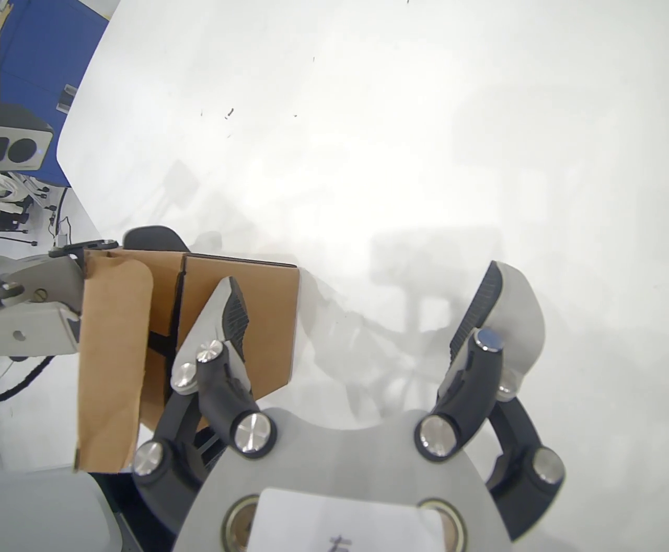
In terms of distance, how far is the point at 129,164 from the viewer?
0.948ft

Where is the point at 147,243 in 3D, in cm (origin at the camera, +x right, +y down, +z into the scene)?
(-14.4, -1.6, 17.5)

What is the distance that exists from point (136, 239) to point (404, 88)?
0.700ft

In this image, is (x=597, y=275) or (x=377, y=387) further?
(x=377, y=387)

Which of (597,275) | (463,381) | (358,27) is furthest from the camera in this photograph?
(358,27)

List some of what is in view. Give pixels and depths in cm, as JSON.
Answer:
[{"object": "desk", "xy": [367, 131], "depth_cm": 16.8}]

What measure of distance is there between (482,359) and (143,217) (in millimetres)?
332

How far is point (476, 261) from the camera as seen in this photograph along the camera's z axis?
135 millimetres

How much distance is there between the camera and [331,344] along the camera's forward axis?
163 millimetres

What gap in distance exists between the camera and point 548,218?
4.87 inches

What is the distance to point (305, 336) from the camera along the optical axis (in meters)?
0.171

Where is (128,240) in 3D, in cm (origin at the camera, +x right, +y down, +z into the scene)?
(-15.4, -1.8, 17.0)

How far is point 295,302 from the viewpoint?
0.568 ft

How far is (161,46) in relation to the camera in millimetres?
297

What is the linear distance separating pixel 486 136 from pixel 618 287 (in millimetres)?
98

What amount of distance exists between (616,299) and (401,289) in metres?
0.097

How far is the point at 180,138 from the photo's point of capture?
0.826 ft

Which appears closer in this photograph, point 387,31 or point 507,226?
point 507,226
